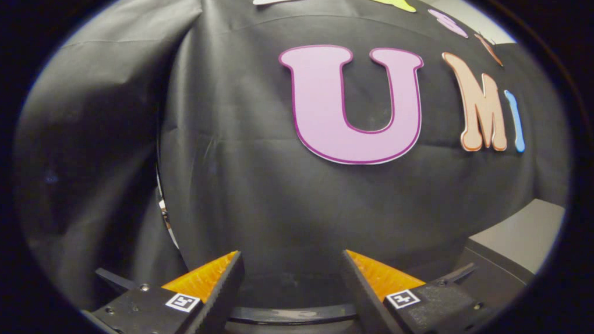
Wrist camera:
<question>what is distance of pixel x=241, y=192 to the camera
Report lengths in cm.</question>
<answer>35.6 cm.</answer>
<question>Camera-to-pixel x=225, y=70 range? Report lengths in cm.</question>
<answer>34.1 cm.</answer>
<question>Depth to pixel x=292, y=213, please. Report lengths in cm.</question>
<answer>35.1 cm.</answer>
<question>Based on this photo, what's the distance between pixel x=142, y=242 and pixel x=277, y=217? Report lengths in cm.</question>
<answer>31.7 cm.</answer>
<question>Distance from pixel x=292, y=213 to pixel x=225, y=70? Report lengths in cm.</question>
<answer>37.2 cm.</answer>
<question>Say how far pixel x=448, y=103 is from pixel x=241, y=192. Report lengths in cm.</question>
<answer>51.5 cm.</answer>
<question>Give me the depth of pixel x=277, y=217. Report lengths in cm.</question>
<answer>35.3 cm.</answer>
